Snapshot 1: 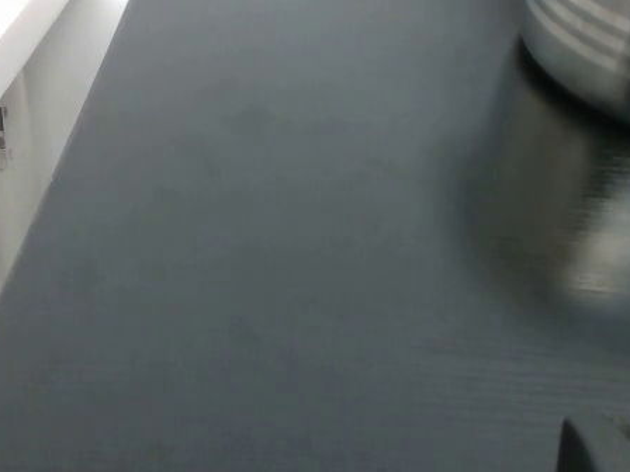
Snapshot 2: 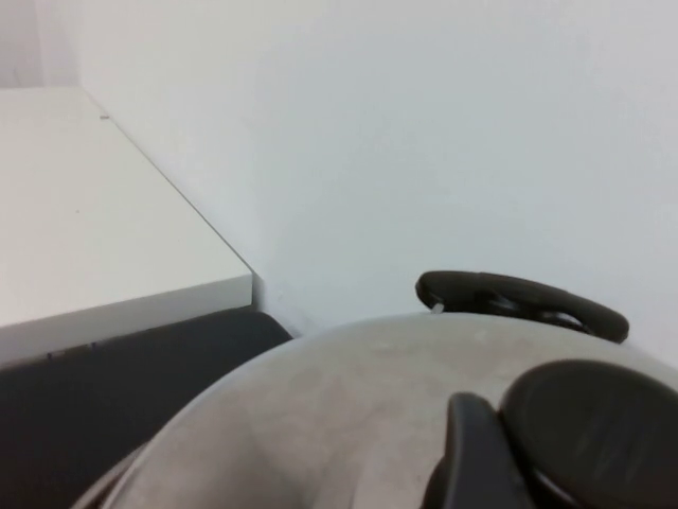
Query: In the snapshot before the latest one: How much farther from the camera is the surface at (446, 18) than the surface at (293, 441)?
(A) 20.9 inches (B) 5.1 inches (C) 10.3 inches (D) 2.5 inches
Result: (C) 10.3 inches
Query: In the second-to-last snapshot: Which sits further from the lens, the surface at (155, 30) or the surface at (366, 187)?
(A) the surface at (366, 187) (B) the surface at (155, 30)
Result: (B) the surface at (155, 30)
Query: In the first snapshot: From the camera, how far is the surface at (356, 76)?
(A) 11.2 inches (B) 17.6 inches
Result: (B) 17.6 inches
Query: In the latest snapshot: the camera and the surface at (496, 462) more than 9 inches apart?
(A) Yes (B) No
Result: (B) No
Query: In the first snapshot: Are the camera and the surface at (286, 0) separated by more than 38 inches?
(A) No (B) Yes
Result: (A) No
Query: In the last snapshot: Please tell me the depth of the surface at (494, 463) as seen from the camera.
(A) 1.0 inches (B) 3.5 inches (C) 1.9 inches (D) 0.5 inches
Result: (B) 3.5 inches
